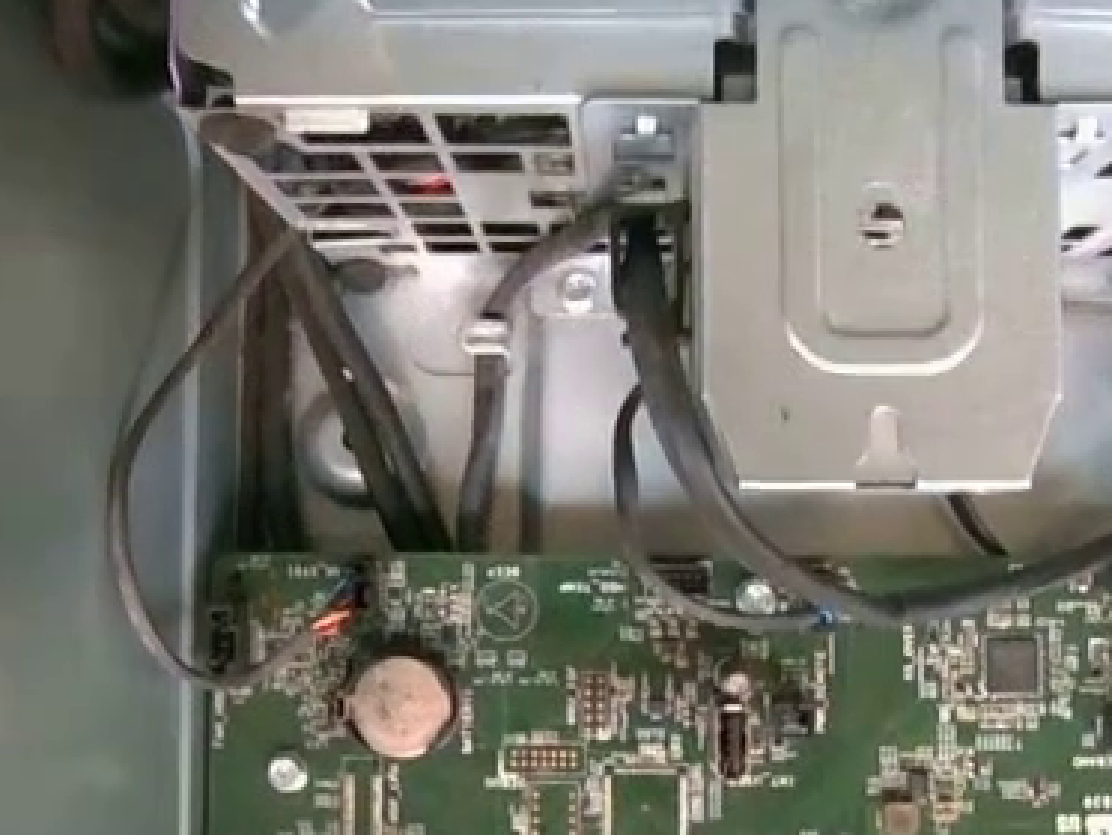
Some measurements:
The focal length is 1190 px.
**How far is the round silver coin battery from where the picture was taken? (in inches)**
approximately 9.2 in

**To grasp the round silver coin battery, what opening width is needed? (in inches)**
approximately 0.8 in

